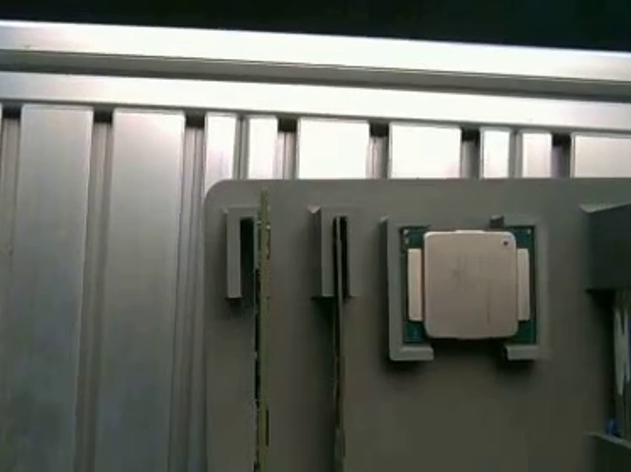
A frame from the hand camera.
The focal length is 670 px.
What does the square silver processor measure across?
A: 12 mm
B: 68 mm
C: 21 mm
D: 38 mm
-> D
